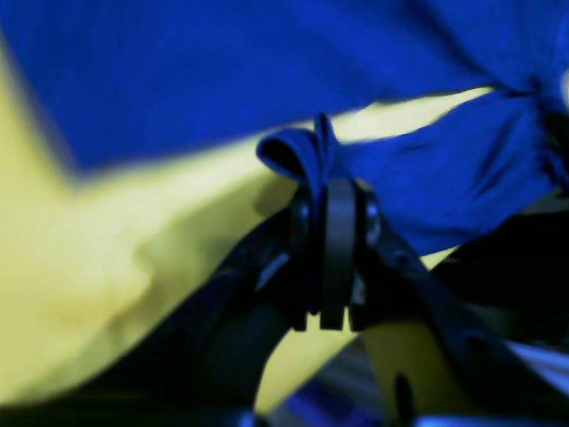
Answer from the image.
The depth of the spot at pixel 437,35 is 241 mm.
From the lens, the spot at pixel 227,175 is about 160 mm away.
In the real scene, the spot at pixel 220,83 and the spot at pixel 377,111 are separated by 102 mm, point to point.
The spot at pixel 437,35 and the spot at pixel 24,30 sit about 237 mm from each other.
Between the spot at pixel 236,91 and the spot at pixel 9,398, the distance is 135 mm.
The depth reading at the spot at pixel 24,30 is 119 mm.
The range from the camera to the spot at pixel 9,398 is 119 mm.
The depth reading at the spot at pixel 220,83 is 155 mm.
